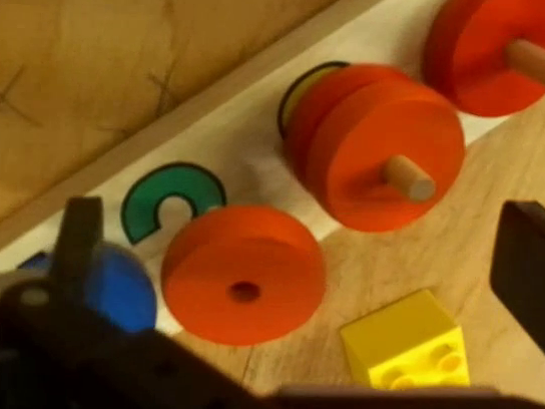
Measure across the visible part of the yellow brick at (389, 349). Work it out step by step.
Actual span ≈ 3.5 cm
Endpoints: (346, 359), (461, 333)
Apparent span = √((461 − 346)² + (359 − 333)²) = 118 px
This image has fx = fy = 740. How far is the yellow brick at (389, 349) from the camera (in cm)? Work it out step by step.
Distance from the camera = focal length × actual span ÷ apparent span = 740 × 3.5 ÷ 118 = 21.9 cm
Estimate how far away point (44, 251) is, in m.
0.177
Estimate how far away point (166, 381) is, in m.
0.088
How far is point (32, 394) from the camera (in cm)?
11.6
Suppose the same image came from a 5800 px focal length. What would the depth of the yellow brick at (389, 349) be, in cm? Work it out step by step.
Distance from the camera = focal length × actual span ÷ apparent span = 5800 × 3.5 ÷ 118 = 172.0 cm
